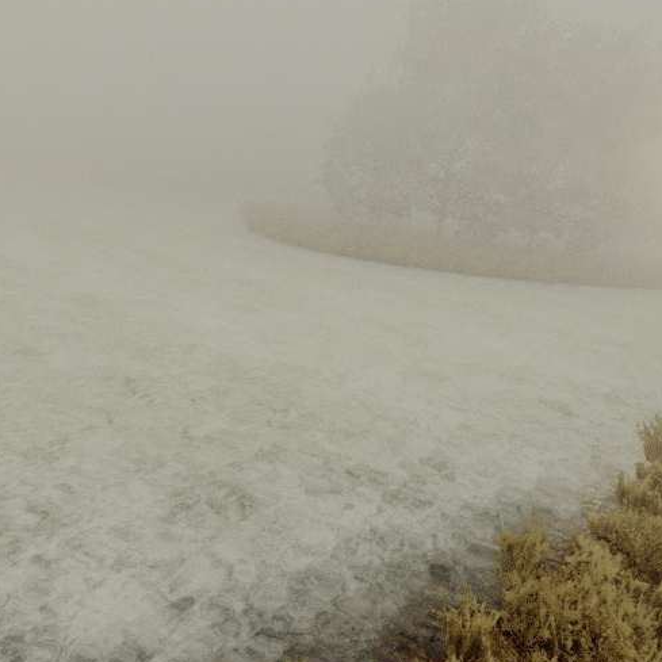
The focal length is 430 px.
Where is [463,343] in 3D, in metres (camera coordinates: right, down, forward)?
(3.56, 0.36, 11.77)

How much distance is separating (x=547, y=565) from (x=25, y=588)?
15.2ft

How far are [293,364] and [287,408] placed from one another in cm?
192

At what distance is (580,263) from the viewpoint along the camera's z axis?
30.2m

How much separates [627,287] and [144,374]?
27.3 metres

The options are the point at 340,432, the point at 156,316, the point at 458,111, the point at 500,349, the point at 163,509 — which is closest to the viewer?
the point at 163,509

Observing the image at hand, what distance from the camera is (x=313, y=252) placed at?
73.5 ft

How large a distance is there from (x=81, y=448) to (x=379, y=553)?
3.83 m

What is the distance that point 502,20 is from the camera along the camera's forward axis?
2987cm

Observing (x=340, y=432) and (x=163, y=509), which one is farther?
(x=340, y=432)

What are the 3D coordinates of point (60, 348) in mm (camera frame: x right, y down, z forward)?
(-5087, 350, 7990)

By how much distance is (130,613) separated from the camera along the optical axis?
127 inches

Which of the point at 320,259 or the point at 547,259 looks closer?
the point at 320,259

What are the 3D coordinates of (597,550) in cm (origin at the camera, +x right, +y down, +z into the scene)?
(235, 194, 378)

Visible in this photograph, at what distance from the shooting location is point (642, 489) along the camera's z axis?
5029 millimetres

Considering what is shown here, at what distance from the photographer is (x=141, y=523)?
416 cm

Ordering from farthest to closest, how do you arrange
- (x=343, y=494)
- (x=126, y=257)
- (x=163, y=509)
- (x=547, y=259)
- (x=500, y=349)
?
1. (x=547, y=259)
2. (x=126, y=257)
3. (x=500, y=349)
4. (x=343, y=494)
5. (x=163, y=509)

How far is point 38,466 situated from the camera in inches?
190

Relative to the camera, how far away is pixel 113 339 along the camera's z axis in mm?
8776

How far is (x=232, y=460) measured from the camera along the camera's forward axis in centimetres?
540

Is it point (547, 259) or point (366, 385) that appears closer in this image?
point (366, 385)

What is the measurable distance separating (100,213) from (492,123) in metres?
27.1
